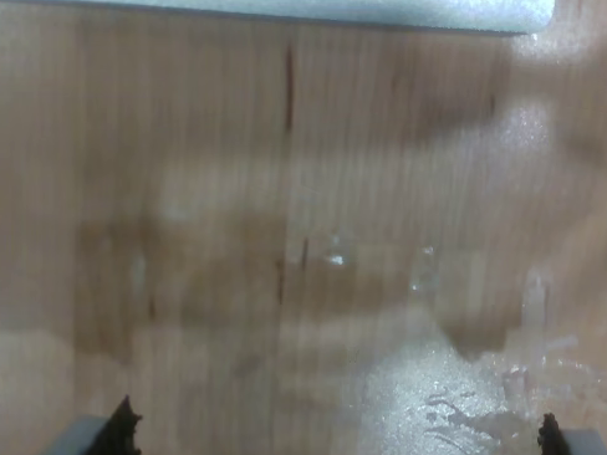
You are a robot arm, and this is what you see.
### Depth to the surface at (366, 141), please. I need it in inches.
It's about 5.9 inches away.

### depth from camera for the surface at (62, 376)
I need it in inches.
6.3 inches from the camera.

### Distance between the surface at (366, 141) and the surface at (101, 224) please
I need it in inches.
Straight line: 2.2 inches.

